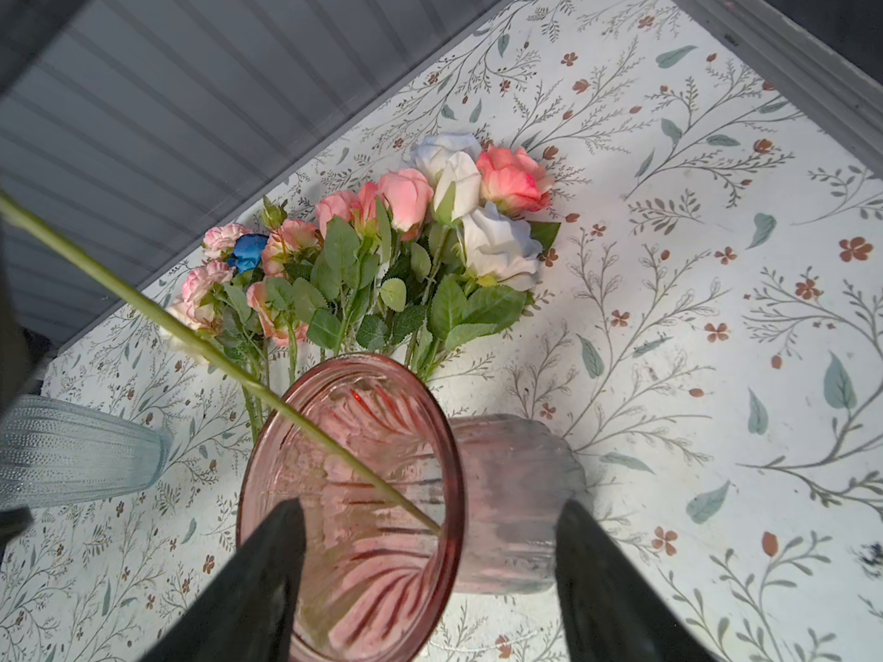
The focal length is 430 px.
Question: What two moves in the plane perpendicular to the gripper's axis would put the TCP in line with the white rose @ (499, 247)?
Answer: 2.4 inches right, then 1.9 inches down.

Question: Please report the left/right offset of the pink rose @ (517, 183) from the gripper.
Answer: 3.1 inches right.

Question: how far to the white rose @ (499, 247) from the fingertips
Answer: 10.9 inches.

